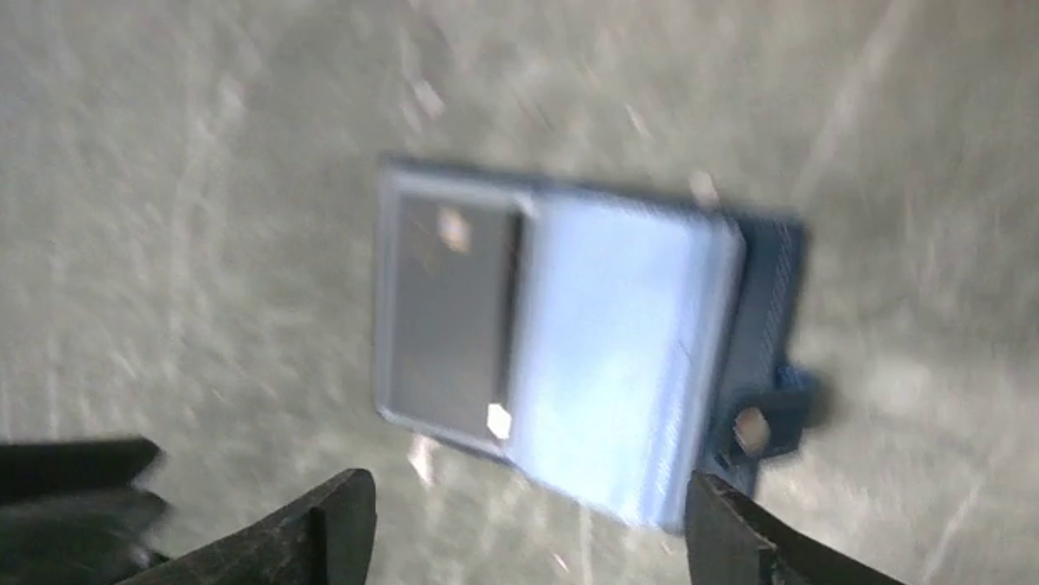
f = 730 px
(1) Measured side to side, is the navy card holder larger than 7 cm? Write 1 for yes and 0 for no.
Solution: 1
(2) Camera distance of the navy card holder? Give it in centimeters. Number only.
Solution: 22.6
